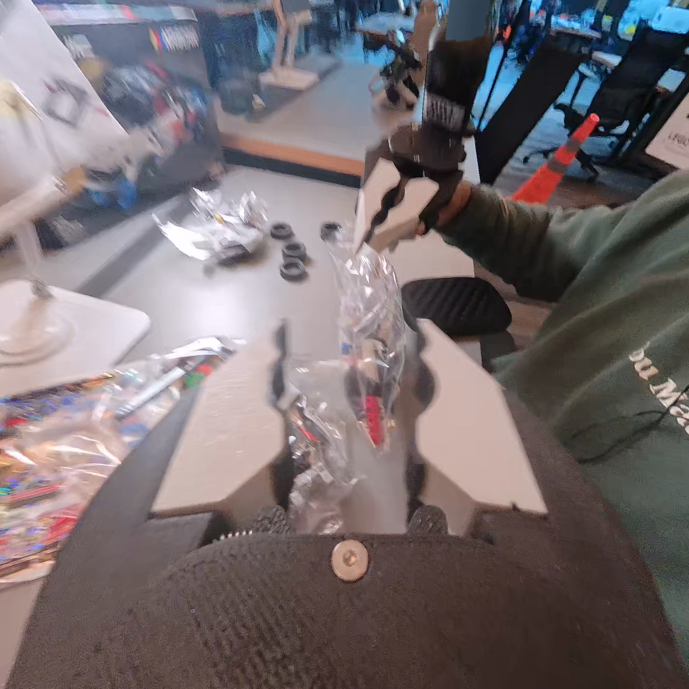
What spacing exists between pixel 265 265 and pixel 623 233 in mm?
480

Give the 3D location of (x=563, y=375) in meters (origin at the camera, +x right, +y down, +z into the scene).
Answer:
(0.221, 0.032, 0.302)

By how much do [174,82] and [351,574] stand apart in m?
0.777

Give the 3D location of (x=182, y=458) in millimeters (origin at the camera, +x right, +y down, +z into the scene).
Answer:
(-37, 26, 72)

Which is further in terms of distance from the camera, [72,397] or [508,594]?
[72,397]

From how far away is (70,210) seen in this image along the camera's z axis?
0.504 meters

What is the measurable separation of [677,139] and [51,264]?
1154 millimetres

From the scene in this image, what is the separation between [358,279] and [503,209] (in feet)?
0.889

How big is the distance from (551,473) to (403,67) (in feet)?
4.148

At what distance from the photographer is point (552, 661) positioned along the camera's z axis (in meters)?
0.039

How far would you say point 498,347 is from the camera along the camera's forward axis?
48.9 centimetres

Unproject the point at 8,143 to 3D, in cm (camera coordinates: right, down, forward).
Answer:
(-32.0, -19.1, 30.7)

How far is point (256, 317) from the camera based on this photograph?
18.33 inches

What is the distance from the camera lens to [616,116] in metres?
2.588

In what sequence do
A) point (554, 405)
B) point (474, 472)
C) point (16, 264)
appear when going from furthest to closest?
point (16, 264), point (554, 405), point (474, 472)

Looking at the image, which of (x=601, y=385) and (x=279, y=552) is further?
(x=601, y=385)

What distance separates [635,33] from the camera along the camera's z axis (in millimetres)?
2184

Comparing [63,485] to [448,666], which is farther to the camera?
[63,485]

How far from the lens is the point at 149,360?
39.4 cm

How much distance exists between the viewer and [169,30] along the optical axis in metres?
0.526

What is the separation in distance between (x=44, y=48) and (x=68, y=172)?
12.9cm

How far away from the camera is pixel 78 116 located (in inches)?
15.01

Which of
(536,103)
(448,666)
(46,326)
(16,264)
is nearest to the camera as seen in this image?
(448,666)
